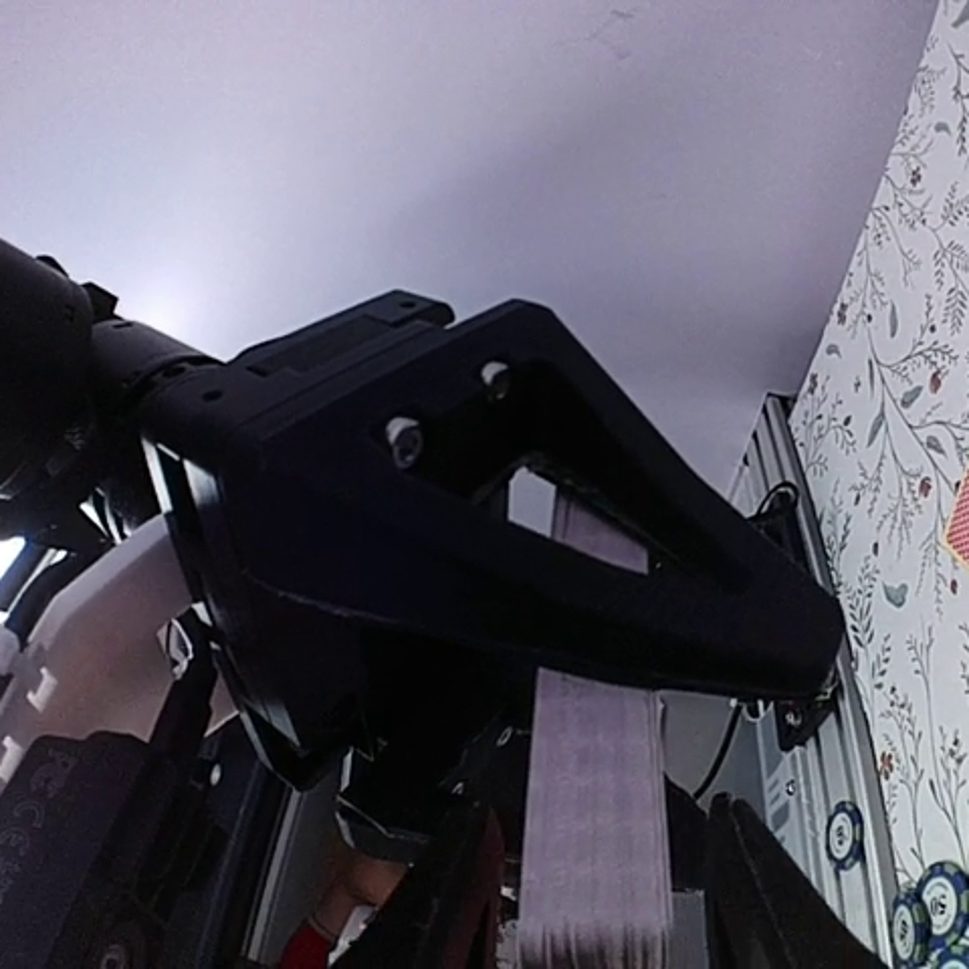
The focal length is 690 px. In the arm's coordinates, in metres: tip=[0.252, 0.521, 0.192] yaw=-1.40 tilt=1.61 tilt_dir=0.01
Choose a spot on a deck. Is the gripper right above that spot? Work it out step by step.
Deck: at (594, 808)
Going straight down, the gripper lands at: (597, 832)
Error right in the picture ≈ 0.022 m
Error up in the picture ≈ -0.019 m (measured parallel to the ground, though from here the point appears above the landing spot)
Picture right, in the arm's axes = (cos(yaw), sin(yaw)) = (cos(-1.40), sin(-1.40)) = (0.170, -0.985)
Picture up, in the arm's axes = (-sin(yaw), cos(yaw)) = (0.985, 0.170)
Move = error right × picture right + error up × picture up = 0.022 × (0.170, -0.985) + (-0.019) × (0.985, 0.170) = (-0.015, -0.025) m
Goal = tip + move = (0.252, 0.521) + (-0.015, -0.025) = (0.237, 0.496) m
Distance to move = √((-0.015)² + (-0.025)²) = 0.029 m
Lined up (within 0.02 m)? 0.029 ≥ 0.02, so no
